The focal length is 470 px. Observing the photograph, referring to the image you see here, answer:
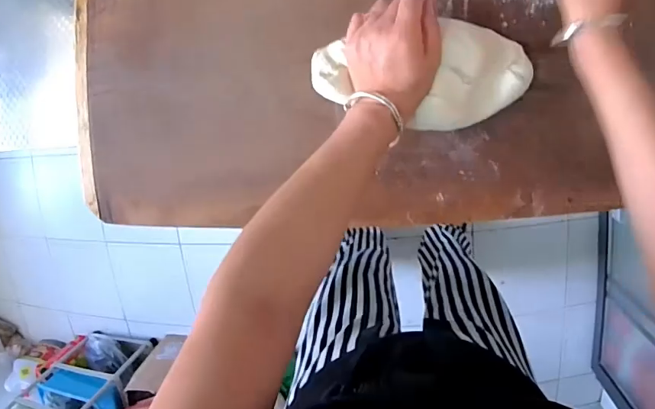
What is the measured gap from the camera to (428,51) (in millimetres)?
395

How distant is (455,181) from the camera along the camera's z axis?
0.49 meters

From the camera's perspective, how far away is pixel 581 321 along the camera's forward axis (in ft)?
4.37

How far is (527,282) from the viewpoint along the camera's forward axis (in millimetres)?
1344

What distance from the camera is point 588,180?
47.1 cm

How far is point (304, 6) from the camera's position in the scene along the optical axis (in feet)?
1.51

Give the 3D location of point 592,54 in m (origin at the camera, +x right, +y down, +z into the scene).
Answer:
(0.205, -0.112, 0.308)

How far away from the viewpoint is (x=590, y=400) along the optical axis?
140.0 centimetres

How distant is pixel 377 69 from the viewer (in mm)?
408

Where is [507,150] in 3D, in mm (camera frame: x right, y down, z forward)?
(193, -56, 477)

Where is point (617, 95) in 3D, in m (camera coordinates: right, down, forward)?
(0.219, -0.077, 0.300)

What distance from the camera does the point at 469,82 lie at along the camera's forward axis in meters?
0.42
